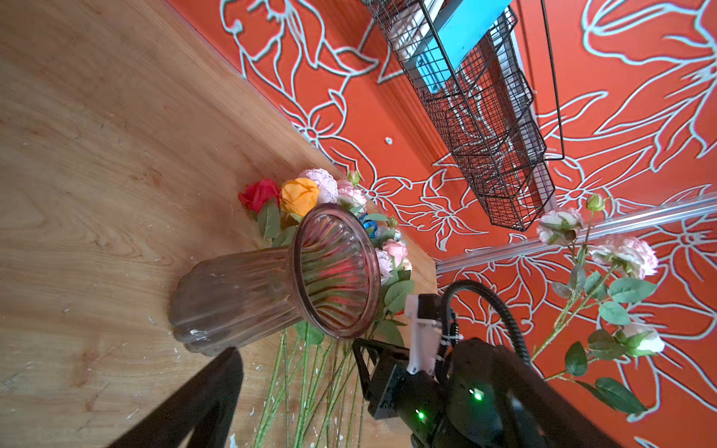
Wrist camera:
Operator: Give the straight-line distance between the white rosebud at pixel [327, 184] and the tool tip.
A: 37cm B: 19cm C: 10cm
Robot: A
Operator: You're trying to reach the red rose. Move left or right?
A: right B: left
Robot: B
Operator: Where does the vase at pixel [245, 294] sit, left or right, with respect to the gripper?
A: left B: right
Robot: A
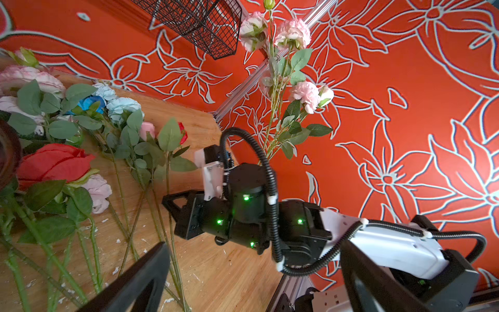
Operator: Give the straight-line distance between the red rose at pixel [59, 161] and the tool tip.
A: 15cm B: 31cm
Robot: B
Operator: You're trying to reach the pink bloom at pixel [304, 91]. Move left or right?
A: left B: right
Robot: B
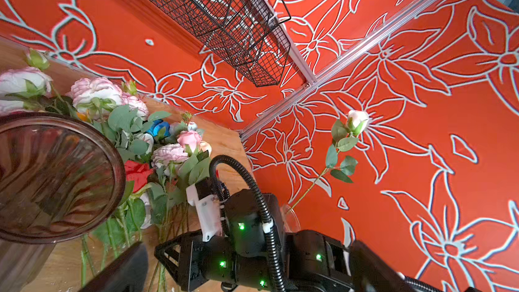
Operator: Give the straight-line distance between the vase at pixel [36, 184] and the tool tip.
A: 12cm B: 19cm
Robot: B
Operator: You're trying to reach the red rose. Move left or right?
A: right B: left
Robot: B
